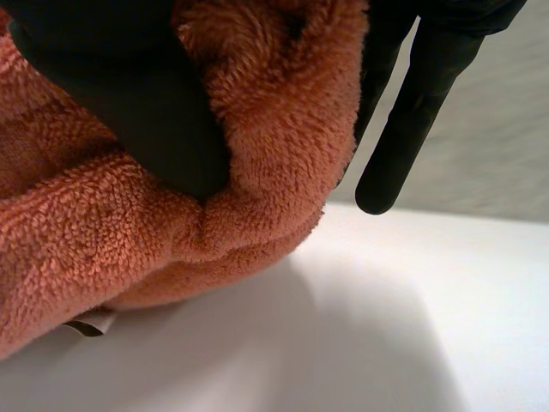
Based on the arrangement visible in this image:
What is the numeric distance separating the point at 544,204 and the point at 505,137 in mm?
111

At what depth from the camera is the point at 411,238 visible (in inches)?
14.69

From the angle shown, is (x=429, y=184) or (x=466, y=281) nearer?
(x=466, y=281)

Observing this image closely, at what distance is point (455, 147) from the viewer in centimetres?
47.8

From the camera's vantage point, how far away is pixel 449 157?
0.483 meters

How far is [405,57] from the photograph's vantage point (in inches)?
18.10

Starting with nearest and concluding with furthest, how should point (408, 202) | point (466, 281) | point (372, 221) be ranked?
point (466, 281) → point (372, 221) → point (408, 202)

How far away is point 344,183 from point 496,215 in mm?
223

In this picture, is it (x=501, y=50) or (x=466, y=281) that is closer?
(x=466, y=281)

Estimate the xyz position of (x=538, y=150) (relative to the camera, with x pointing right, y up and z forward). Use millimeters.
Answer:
(364, 72, 457)

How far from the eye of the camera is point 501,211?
48.5 cm

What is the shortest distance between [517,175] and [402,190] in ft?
0.506

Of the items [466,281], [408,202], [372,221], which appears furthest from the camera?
[408,202]

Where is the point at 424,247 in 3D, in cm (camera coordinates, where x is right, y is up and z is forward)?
(15.6, -4.5, 34.5)

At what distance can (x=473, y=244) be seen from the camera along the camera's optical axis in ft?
1.203

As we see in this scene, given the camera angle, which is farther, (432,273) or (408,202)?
(408,202)

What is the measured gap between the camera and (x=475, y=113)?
46.3 cm

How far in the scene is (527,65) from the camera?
1.433 ft

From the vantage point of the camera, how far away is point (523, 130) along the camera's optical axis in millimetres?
455

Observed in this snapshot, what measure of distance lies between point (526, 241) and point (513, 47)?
0.827ft

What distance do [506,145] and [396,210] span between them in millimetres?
171

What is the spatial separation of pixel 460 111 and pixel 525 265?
0.788 ft

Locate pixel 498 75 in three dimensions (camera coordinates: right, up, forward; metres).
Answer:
(0.303, 0.170, 0.446)
